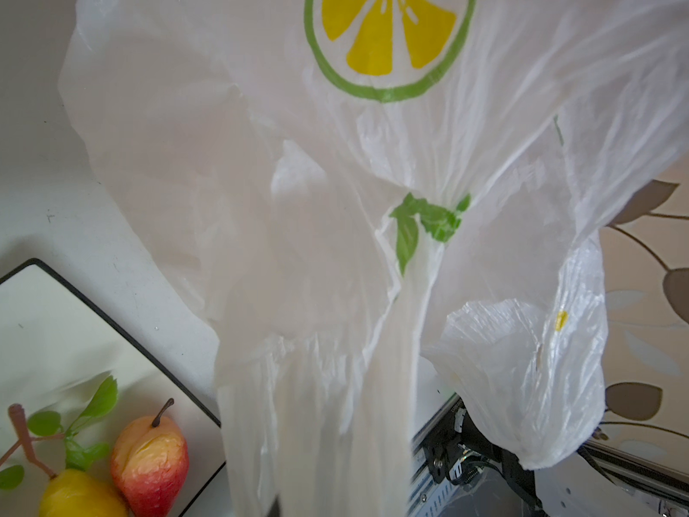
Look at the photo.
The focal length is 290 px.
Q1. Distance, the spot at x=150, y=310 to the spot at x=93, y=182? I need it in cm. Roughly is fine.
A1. 11 centimetres

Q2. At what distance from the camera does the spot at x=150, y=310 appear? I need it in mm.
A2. 237 millimetres

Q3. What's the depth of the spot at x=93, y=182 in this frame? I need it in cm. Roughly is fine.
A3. 22 centimetres

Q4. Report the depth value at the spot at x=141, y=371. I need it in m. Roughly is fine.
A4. 0.22 metres

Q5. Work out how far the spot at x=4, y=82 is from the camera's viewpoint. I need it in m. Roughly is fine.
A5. 0.19 metres

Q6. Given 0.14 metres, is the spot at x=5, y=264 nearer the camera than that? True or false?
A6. False

